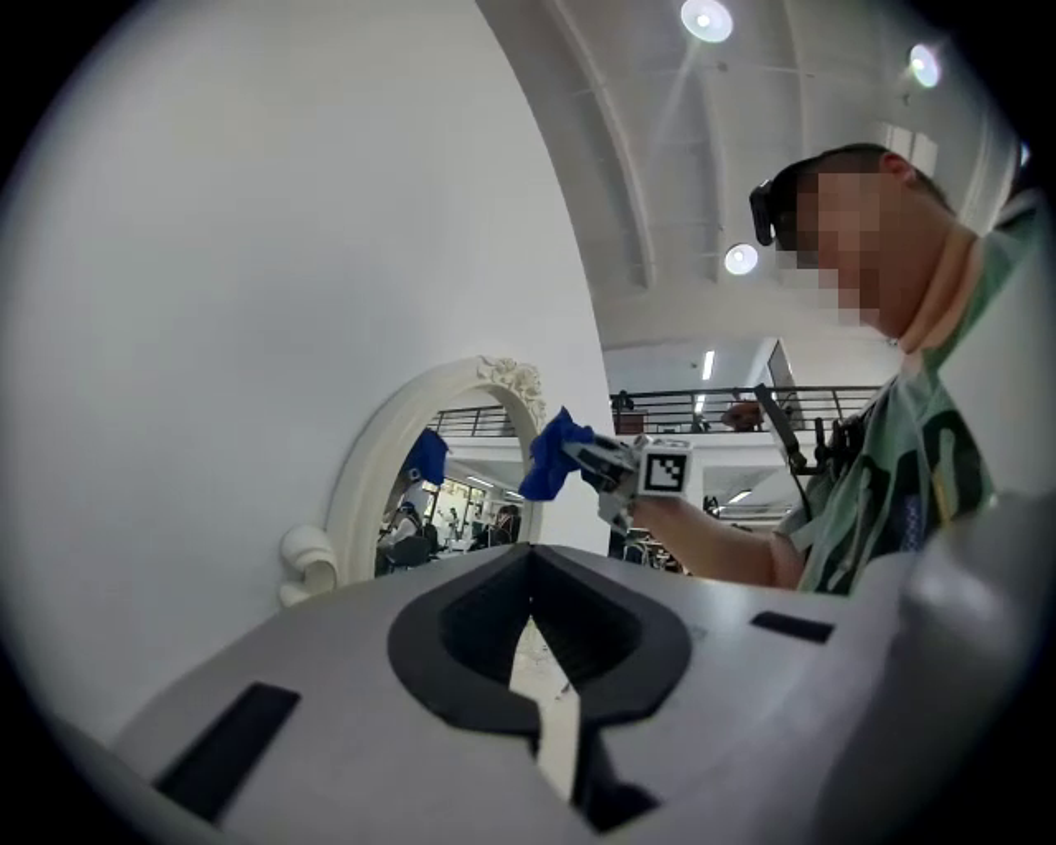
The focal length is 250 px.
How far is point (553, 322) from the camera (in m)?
0.88
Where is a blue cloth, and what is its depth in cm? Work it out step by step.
Position in the image: (551, 464)
Edge pixels: (522, 496), (580, 426)
Span in pixels = √((580 - 522)² + (496 - 426)²) = 91 px
Actual span ≈ 13.4 cm
Depth = focal length · actual span / span in pixels = 250 · 13.4 / 91 = 36.8 cm
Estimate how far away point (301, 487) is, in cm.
22.1
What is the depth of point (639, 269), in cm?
382.4
